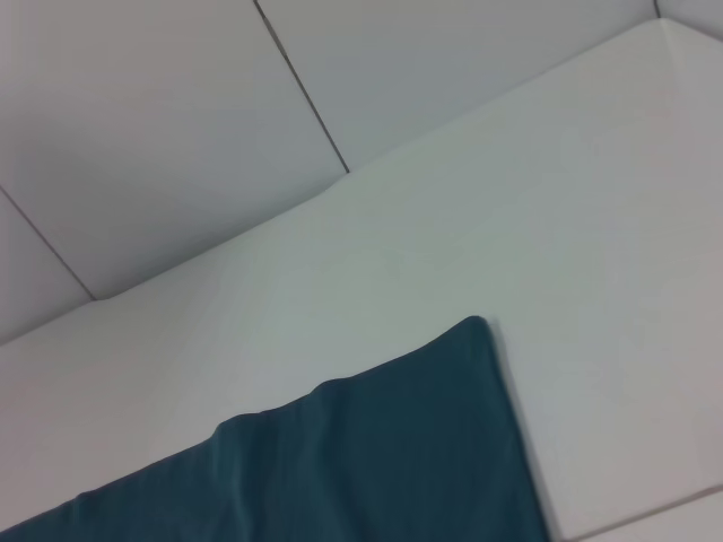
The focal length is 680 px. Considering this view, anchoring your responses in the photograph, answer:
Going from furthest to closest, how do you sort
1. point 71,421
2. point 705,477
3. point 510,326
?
1. point 71,421
2. point 510,326
3. point 705,477

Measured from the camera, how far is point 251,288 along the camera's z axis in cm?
71.4

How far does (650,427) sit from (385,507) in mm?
148

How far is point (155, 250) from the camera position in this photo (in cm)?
88.4

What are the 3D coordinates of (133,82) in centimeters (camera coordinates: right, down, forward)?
(-26.5, -21.6, 78.2)

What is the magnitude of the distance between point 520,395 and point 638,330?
79mm

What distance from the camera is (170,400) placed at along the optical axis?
0.606 meters

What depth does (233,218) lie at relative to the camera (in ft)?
2.819

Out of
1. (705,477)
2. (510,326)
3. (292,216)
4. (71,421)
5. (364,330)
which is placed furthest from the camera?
(292,216)

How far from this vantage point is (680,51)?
674 millimetres

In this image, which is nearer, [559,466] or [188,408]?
[559,466]

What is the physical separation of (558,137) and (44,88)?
57.0 cm

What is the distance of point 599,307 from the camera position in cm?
43.4

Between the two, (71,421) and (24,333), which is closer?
(71,421)

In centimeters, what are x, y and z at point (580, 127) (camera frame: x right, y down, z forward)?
(19.9, -13.8, 64.8)

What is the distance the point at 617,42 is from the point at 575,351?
48.4 cm

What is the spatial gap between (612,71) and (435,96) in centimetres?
19.1

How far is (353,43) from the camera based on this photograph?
29.86 inches

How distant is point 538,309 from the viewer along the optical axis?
18.14 inches

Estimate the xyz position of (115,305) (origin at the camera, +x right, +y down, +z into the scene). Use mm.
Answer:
(-319, 41, 872)

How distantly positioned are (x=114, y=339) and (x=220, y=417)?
0.294m

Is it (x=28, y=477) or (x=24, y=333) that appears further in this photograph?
(x=24, y=333)

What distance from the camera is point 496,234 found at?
1.850 ft
